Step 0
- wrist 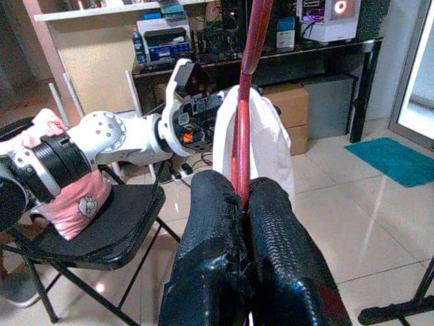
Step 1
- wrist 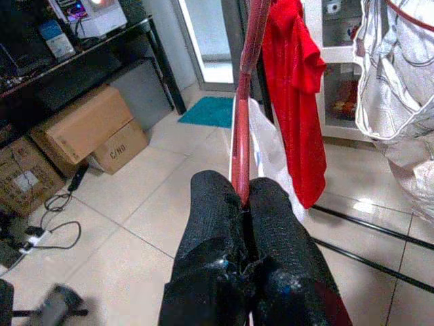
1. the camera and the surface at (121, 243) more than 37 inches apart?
yep
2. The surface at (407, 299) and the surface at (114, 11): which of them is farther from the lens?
Of the pair the surface at (407, 299) and the surface at (114, 11), the one farther out is the surface at (114, 11).
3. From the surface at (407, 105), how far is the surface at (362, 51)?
A straight line from the surface at (407, 105) to the surface at (362, 51) would be 5.7 inches long.
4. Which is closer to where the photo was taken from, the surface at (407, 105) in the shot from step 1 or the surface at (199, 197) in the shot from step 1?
Out of the surface at (407, 105) in the shot from step 1 and the surface at (199, 197) in the shot from step 1, closest to the camera is the surface at (199, 197) in the shot from step 1.
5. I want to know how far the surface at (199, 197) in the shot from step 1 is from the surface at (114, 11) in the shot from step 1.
Between the surface at (199, 197) in the shot from step 1 and the surface at (114, 11) in the shot from step 1, the distance is 67.9 inches.
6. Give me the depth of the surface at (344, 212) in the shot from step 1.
From where the picture was taken, the surface at (344, 212) in the shot from step 1 is about 41.3 inches away.
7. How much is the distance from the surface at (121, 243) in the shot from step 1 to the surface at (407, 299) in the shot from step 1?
Between the surface at (121, 243) in the shot from step 1 and the surface at (407, 299) in the shot from step 1, the distance is 43.5 inches.
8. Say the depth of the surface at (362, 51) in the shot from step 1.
The z-distance from the camera to the surface at (362, 51) in the shot from step 1 is 23.1 inches.
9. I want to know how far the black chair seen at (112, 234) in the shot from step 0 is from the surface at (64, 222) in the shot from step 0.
The black chair seen at (112, 234) in the shot from step 0 and the surface at (64, 222) in the shot from step 0 sit about 6.3 inches from each other.
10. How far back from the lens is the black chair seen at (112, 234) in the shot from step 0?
The black chair seen at (112, 234) in the shot from step 0 is at a depth of 35.3 inches.
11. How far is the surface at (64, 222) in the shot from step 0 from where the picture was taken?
From the lens, the surface at (64, 222) in the shot from step 0 is about 35.1 inches away.
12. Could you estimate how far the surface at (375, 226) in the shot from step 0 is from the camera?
Along the camera's viewing axis, the surface at (375, 226) in the shot from step 0 is 46.8 inches out.
